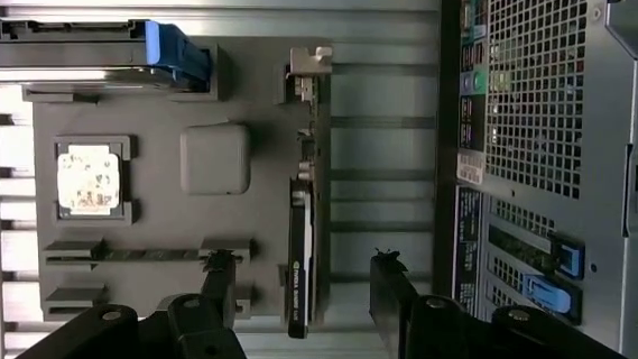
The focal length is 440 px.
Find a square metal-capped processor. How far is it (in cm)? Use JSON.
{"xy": [92, 163], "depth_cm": 30.9}
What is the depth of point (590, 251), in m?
0.187
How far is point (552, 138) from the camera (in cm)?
21.5
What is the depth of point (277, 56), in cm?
32.4
